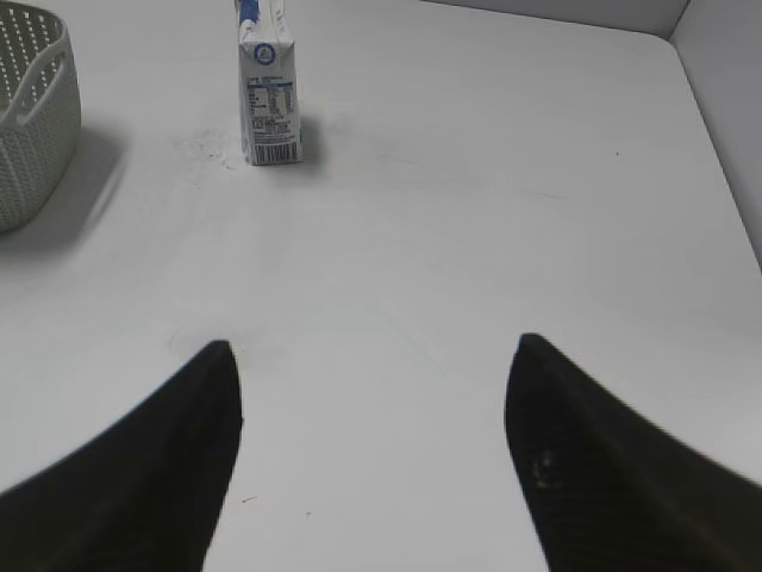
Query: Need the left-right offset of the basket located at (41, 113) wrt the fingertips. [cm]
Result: left by 19.9 centimetres
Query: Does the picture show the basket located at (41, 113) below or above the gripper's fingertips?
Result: above
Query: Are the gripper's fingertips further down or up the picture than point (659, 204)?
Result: down
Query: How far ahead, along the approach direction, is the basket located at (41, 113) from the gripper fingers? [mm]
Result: 268 millimetres
